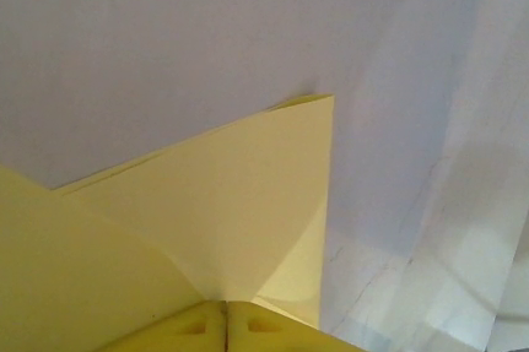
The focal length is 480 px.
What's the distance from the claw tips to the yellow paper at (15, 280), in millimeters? 47 millimeters
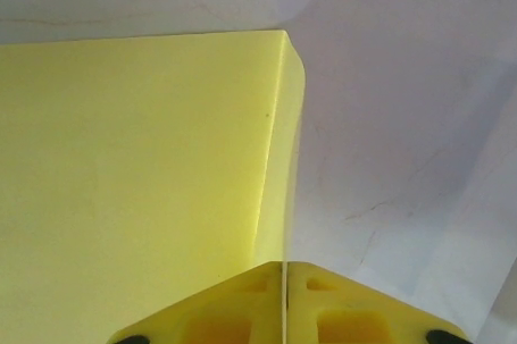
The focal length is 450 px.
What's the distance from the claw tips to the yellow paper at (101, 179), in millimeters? 54 millimeters
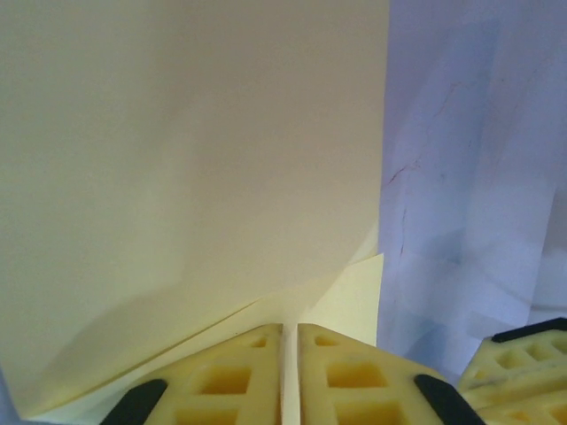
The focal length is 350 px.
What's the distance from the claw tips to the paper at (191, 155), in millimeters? 56 millimeters
